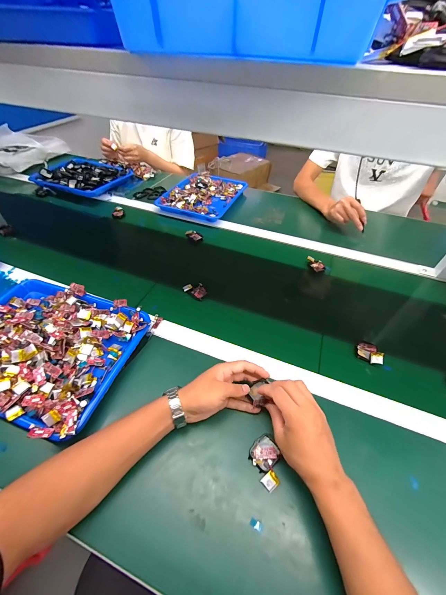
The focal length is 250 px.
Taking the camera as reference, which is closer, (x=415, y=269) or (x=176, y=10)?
(x=176, y=10)

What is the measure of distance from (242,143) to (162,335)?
246.2 centimetres

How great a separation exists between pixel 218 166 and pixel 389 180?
5.489 ft

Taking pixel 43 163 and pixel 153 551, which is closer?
pixel 153 551

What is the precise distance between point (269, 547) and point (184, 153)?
1255 millimetres

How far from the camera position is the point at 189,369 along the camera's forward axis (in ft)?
1.686

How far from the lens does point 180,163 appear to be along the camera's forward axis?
111.3 centimetres

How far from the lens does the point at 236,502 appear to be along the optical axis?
0.333 meters

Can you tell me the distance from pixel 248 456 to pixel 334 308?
102.5cm

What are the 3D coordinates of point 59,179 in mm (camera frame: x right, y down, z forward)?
(-585, -420, 880)

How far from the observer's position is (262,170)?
219.0 cm

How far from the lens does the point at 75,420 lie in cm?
36.1

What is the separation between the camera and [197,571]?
0.966ft

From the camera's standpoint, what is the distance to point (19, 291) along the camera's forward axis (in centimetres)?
53.8

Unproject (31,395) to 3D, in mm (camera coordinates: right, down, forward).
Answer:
(-297, 152, 381)

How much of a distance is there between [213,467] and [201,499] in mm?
40

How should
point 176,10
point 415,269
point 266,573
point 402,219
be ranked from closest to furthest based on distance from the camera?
1. point 176,10
2. point 266,573
3. point 415,269
4. point 402,219

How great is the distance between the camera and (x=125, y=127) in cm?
108.8

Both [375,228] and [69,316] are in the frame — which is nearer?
[69,316]

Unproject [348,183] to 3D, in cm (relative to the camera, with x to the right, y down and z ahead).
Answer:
(46.0, -41.8, 90.0)

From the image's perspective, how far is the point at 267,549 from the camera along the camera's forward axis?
0.998 ft

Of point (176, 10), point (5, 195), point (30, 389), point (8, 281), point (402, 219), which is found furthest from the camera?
point (5, 195)

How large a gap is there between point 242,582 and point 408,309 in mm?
750
